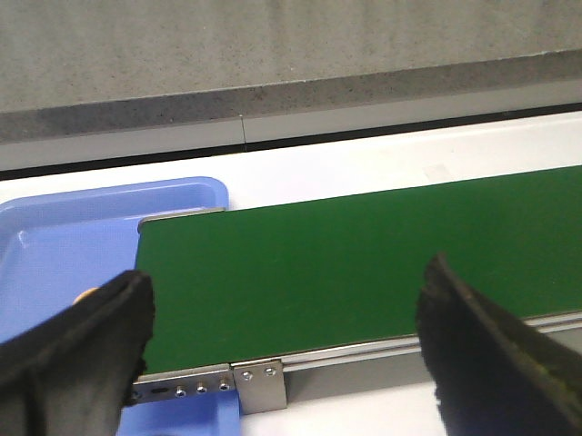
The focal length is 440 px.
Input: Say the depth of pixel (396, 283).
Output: 34.4 cm
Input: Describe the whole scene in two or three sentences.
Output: A long, flat green belt in a metal frame sits on a white surface, with a blue tray at the left that holds a partly hidden orange object. Behind them is a grey, speckled panel above a pale strip. Two dark, blurry gripper fingers reach in from the lower left and lower right.
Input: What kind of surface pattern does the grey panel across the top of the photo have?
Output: Fine, mottled speckles
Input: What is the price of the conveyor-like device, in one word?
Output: Unknown
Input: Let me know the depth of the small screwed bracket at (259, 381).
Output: 31.3 cm
